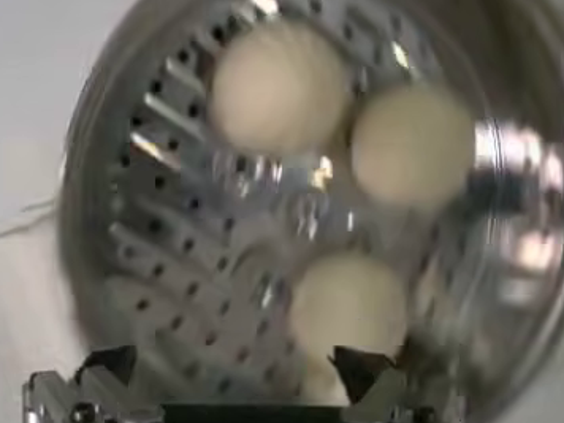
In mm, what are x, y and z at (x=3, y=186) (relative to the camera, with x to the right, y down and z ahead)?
(-227, -21, 398)

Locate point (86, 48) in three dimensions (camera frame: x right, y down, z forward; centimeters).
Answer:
(-16.0, -13.3, 41.1)

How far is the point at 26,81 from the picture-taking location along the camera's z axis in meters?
0.396

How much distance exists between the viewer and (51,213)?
1.357 ft

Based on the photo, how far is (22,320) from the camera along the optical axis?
1.361ft

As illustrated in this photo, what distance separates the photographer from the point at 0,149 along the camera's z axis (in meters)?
0.394

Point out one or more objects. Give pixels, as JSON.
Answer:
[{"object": "steamer", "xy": [176, 224]}]

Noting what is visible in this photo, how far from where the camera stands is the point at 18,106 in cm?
39.6

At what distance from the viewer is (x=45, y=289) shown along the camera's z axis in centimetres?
41.9

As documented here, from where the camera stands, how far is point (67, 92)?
16.09 inches

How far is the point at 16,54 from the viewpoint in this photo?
0.391 metres
